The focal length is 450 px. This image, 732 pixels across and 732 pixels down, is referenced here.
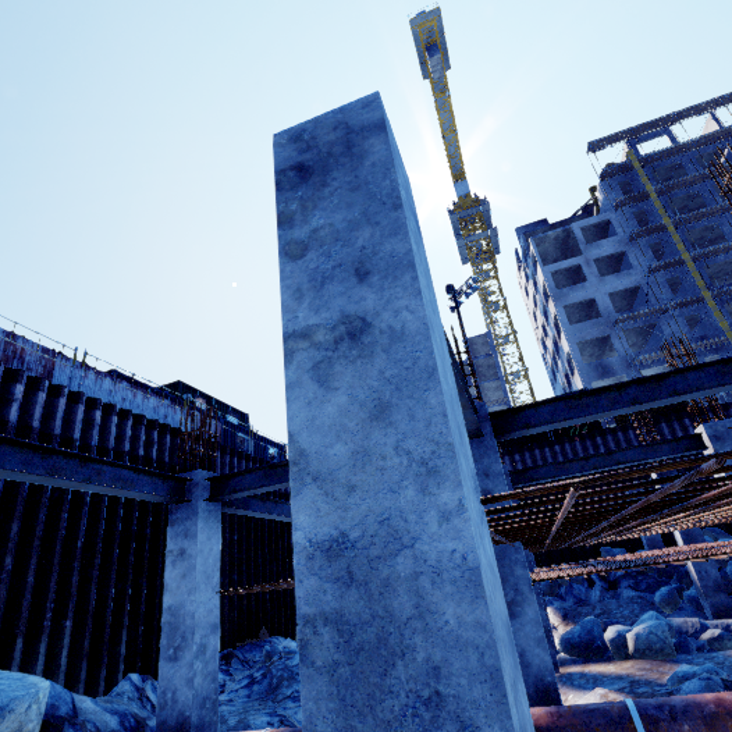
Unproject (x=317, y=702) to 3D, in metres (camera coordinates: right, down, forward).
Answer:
(-0.14, 0.99, 1.30)

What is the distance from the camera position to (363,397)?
164 cm

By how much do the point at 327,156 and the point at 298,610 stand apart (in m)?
1.98

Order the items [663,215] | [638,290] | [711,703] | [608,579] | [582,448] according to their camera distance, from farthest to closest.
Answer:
[638,290] > [663,215] > [582,448] > [608,579] > [711,703]

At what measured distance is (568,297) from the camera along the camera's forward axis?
4151 centimetres

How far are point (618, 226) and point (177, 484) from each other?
155ft

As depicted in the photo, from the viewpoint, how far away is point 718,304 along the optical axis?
1444 inches

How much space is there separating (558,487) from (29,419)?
38.8ft

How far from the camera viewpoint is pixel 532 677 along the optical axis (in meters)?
5.10

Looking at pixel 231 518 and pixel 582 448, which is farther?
pixel 582 448

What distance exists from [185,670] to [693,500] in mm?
7052

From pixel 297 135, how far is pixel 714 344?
43765mm

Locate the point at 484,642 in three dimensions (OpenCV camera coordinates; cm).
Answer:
(33, 77, 121)

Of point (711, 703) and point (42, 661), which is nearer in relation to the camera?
point (711, 703)

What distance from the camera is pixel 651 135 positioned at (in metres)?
45.1

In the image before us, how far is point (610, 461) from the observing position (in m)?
10.3

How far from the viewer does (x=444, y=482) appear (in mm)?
1417

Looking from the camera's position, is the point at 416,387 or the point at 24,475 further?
the point at 24,475

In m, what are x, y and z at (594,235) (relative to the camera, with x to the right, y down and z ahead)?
(24.08, -13.64, 46.06)

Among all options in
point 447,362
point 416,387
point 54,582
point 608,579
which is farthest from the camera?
point 608,579

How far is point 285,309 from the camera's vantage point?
193 centimetres

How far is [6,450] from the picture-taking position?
208 inches

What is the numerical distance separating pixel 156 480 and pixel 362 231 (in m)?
6.71
